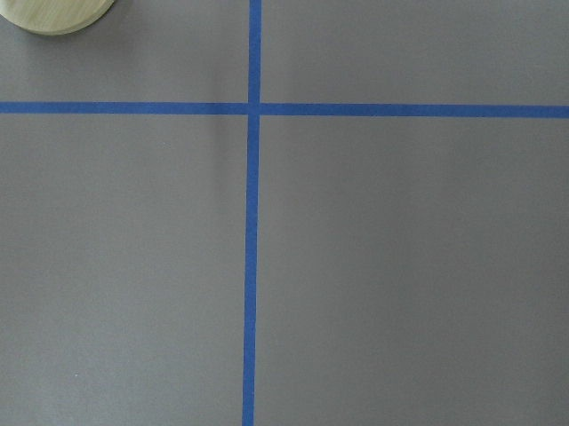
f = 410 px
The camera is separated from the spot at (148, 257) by 353 mm.
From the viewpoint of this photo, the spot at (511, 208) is 337 mm away.
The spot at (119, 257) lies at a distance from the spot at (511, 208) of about 330 mm.
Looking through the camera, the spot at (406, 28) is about 336 mm away.
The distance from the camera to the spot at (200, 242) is 351 mm.
